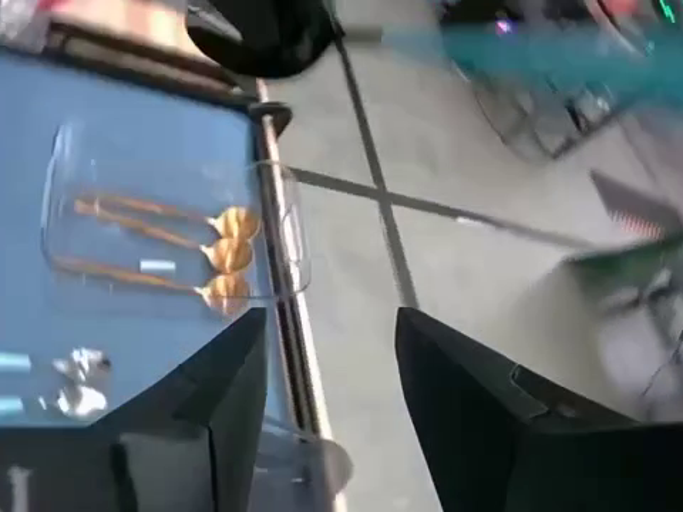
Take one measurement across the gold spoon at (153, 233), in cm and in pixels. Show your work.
Physical size ≈ 20.1 cm
Edge pixels: (75, 211), (251, 261)
Size in the image = √((251 − 75)² + (261 − 211)²) = 183 px
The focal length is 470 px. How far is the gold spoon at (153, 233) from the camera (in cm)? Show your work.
Depth = focal length × physical size / size in the image = 470 × 20.1 / 183 = 51.6 cm
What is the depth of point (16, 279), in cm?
44.2
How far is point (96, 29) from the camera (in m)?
0.62
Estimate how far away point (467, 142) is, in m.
2.84
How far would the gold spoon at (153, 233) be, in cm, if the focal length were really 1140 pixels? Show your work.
Depth = focal length × physical size / size in the image = 1140 × 20.1 / 183 = 125.2 cm
